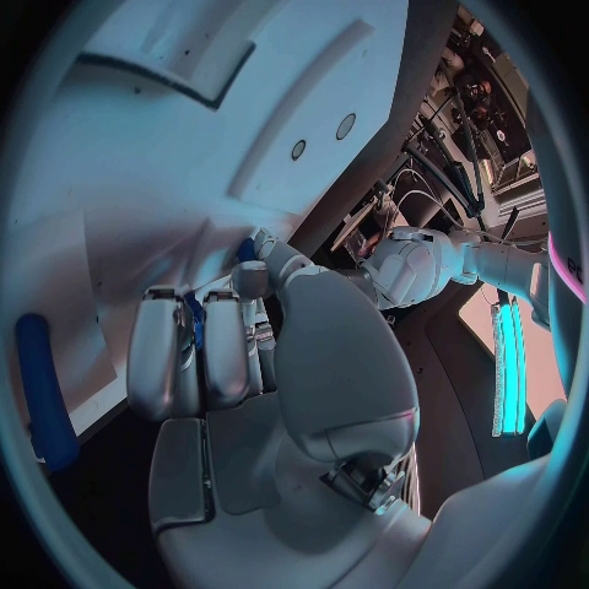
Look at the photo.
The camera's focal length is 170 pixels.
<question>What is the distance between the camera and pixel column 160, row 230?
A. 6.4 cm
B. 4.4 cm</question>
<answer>A</answer>
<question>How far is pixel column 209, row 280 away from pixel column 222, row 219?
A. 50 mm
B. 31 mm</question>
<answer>A</answer>
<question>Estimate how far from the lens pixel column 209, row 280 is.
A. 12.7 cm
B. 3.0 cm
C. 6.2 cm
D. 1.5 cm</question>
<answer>A</answer>
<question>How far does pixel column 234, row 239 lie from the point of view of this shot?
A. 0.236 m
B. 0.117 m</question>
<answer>B</answer>
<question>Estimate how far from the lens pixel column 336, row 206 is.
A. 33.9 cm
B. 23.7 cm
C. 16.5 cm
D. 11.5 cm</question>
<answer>A</answer>
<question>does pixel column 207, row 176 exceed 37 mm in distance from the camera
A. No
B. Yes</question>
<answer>B</answer>
